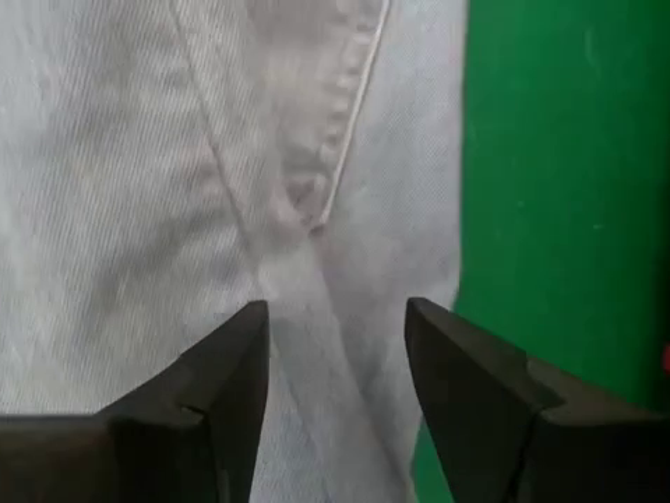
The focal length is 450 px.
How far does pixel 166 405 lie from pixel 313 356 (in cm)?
7.1

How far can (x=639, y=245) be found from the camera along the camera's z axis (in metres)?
0.168

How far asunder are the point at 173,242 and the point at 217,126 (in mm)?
33

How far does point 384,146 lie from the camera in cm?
13.7

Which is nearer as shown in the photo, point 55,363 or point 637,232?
point 55,363

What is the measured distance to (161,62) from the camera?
0.377 feet

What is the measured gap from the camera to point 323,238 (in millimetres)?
129

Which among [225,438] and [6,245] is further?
[6,245]

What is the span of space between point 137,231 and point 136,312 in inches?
0.85

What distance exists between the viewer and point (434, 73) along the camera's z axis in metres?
0.145

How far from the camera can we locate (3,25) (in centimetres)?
10.5

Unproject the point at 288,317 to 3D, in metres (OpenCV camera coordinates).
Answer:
(-0.013, 0.018, 0.123)

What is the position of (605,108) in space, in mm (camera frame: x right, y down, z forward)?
(94, -50, 167)

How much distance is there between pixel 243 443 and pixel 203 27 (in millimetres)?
103

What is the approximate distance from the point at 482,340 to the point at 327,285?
5.4cm

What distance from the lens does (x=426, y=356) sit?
0.313ft

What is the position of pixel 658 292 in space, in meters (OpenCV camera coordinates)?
(0.113, 0.015, 0.169)

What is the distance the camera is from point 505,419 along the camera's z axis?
0.224 feet

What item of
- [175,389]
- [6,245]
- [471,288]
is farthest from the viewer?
[471,288]

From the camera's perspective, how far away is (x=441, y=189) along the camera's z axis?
143mm

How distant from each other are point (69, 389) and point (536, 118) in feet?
0.545

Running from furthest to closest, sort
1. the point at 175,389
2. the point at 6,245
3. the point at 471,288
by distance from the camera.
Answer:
1. the point at 471,288
2. the point at 6,245
3. the point at 175,389
